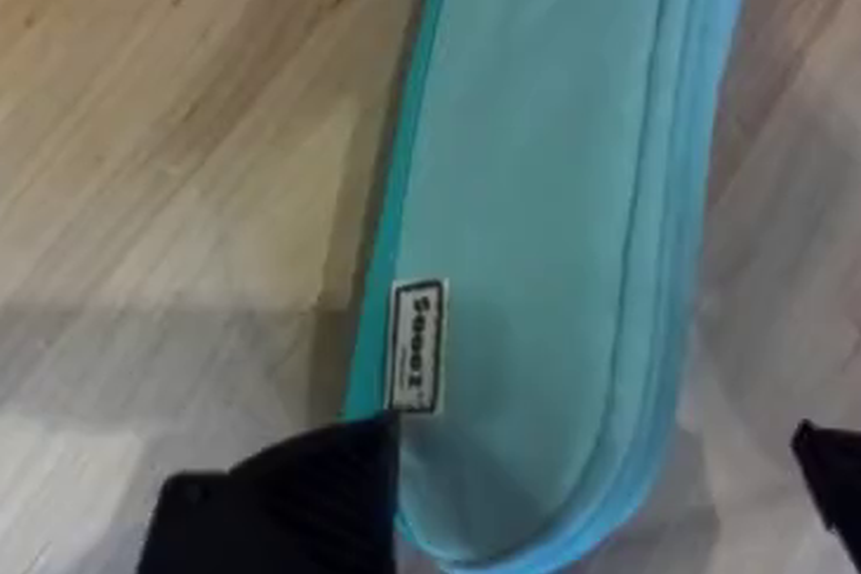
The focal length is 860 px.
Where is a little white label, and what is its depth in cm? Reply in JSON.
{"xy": [419, 297], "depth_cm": 22.4}
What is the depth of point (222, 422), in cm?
23.9
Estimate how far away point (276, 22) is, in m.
0.25
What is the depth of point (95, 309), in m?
0.23
